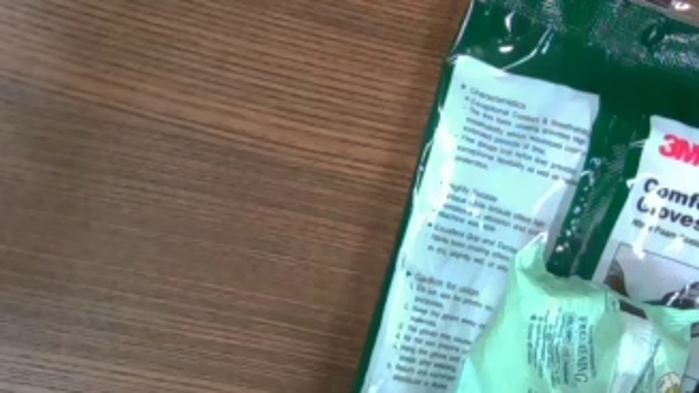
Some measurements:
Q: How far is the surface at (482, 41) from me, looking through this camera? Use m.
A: 0.245m
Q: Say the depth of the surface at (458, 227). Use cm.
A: 24.1cm
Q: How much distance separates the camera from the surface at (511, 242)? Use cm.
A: 24.2cm
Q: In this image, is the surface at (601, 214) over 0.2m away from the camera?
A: Yes
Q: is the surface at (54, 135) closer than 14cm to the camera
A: No
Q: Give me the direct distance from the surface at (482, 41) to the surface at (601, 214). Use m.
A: 0.073m
